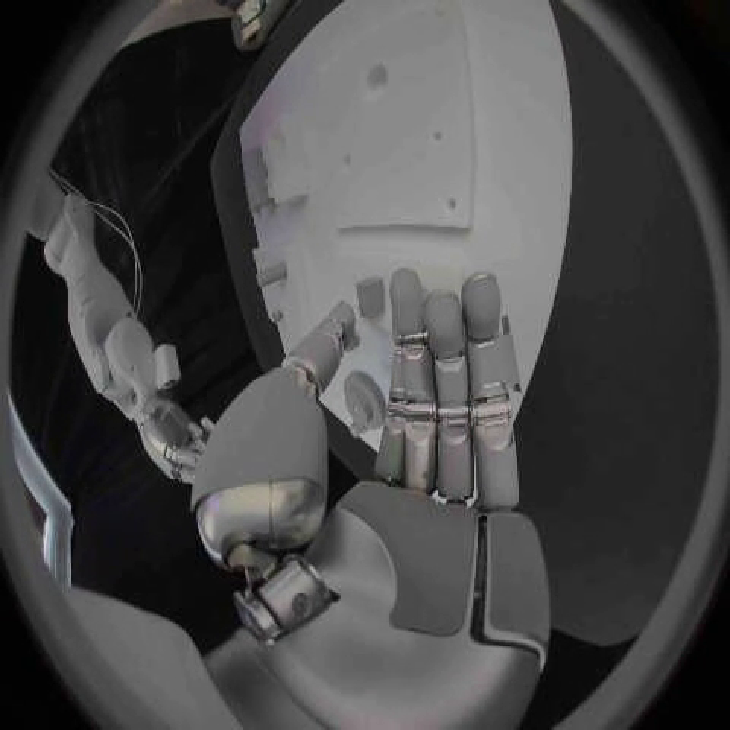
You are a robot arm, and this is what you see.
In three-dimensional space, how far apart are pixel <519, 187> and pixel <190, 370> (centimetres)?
161.3 centimetres or so.
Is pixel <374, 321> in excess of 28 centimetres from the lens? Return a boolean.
False
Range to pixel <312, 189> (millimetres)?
Close to 158 millimetres.
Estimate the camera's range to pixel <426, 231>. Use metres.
0.115 metres, roughly.
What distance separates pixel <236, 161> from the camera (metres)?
0.258 metres or so.
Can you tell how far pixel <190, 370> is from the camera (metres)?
Depth: 1.071 metres.
